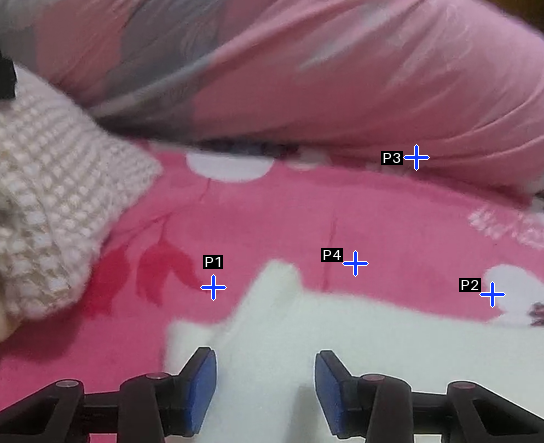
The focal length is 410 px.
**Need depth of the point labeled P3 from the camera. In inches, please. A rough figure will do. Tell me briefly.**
Looks like 21in.

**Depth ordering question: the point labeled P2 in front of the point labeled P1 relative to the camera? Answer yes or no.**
no

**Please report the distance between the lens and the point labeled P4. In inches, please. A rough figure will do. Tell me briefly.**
Estimated at 13in.

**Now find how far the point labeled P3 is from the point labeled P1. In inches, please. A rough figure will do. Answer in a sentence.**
I'd say 14in.

